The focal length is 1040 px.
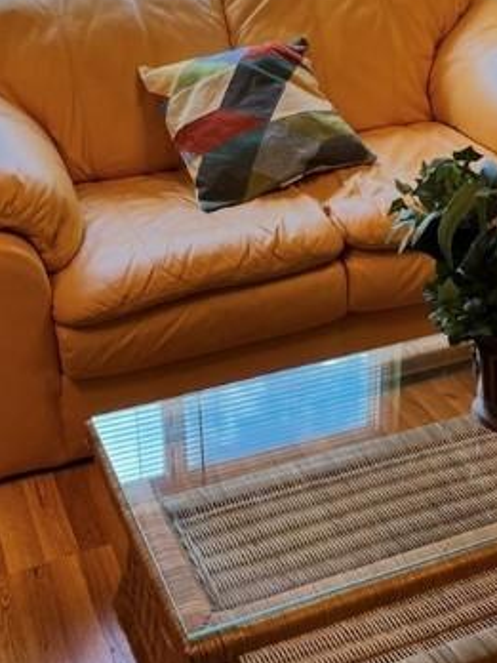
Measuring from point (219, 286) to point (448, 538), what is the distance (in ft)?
2.76

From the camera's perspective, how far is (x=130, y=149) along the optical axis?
2.54 meters

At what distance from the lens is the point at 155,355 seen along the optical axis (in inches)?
83.5

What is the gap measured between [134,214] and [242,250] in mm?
323

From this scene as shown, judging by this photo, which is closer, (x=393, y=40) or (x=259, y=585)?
(x=259, y=585)

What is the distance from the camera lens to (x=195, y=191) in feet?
7.92

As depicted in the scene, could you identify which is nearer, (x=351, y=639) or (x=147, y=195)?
(x=351, y=639)

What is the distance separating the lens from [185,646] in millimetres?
1274

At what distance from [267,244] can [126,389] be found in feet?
1.38

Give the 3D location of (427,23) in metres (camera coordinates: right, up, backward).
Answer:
(0.48, 0.83, -2.74)

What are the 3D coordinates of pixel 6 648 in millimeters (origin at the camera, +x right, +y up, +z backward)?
(-410, -539, -1848)

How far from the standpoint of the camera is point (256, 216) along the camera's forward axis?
87.2 inches

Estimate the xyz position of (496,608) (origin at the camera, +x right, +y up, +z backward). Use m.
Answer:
(0.38, -0.43, -1.61)

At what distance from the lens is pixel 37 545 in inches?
81.5

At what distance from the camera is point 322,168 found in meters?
2.40

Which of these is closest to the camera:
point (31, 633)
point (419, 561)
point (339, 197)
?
point (419, 561)

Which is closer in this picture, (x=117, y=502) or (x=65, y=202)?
(x=117, y=502)

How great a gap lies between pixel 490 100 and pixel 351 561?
139 centimetres

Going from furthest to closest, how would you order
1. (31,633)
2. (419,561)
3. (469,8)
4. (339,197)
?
(469,8)
(339,197)
(31,633)
(419,561)

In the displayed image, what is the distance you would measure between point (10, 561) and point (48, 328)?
17.5 inches

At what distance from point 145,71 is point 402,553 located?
1480 millimetres

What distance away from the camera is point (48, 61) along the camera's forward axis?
2.46 metres

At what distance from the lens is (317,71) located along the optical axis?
2.66m
